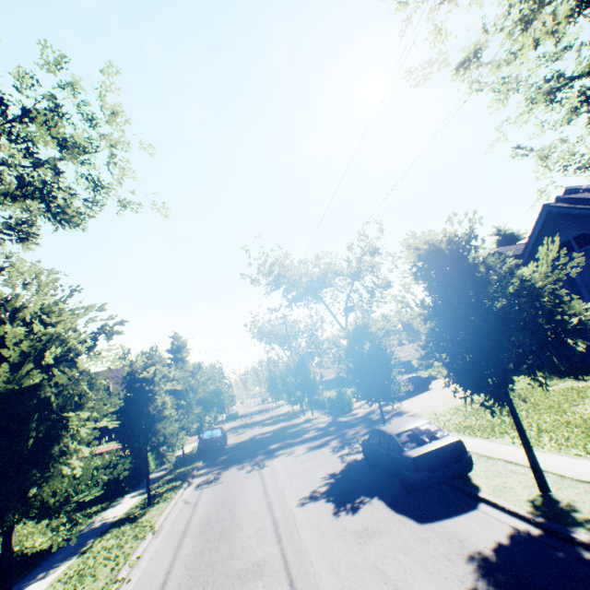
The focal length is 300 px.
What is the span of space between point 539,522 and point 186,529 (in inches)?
374

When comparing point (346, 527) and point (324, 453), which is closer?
point (346, 527)

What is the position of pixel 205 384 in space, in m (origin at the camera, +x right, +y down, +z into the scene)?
(-7.98, 7.98, 26.19)

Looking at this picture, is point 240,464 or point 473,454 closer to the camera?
point 473,454

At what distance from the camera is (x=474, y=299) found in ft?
24.7

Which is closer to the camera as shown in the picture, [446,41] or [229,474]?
[446,41]

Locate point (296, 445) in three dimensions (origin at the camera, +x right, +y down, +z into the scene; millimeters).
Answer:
(86, 9349, 18297)

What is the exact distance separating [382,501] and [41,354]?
30.2 ft

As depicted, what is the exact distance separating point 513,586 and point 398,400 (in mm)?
22403

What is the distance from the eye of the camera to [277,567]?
6336 mm

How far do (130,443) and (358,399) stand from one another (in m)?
29.6

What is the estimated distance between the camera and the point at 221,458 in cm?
1962

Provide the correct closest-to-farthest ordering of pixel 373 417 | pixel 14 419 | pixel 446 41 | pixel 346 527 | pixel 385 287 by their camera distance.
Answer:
1. pixel 14 419
2. pixel 346 527
3. pixel 446 41
4. pixel 373 417
5. pixel 385 287

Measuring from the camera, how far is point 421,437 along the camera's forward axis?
873 centimetres

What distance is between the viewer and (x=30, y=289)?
6.70 m

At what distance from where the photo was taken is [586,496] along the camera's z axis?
623 cm

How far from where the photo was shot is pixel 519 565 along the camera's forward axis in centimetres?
493

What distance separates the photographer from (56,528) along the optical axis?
631 centimetres

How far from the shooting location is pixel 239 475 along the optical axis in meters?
14.5

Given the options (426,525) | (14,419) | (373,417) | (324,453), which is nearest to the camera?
(14,419)

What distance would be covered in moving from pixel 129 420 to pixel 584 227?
76.3 feet

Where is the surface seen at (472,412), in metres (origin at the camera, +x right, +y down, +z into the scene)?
(9.39, 6.22, 15.61)

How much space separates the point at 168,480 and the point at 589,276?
27.4 m
